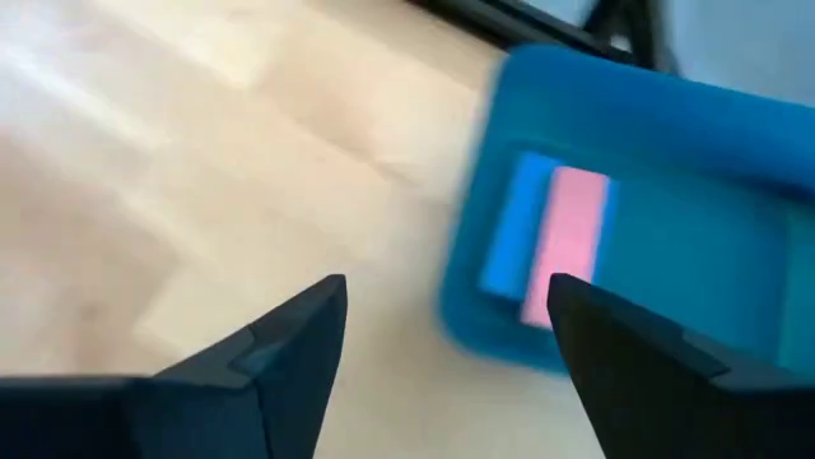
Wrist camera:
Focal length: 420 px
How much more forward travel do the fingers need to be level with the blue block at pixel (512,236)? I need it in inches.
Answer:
Approximately 3.5 in.
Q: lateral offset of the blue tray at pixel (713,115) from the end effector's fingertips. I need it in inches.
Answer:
Right 4.8 in.
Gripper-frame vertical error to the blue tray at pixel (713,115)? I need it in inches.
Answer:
Up 1.6 in.
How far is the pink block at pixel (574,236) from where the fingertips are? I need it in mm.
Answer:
Approximately 103 mm.
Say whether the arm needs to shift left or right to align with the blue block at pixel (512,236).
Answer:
Right.
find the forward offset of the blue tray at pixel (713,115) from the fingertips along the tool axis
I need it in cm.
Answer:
Approximately 8.9 cm.
